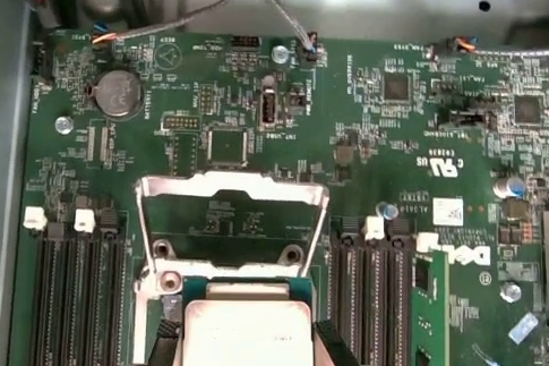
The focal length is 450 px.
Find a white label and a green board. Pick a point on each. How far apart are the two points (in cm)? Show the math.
White label: pixel (448, 210), depth: about 19.2 cm
Green board: pixel (358, 119), depth: about 19.7 cm
Gap in the image plane: about 5.5 cm
Depth gap = 19.7 - 19.2 = 0.5 cm
Straight-line distance = sqrt(gap in the image plane^2 + depth gap^2) = sqrt(5.5^2 + 0.5^2) = 5.5 cm
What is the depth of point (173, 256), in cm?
18.9
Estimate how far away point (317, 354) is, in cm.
13.7
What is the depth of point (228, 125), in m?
0.20
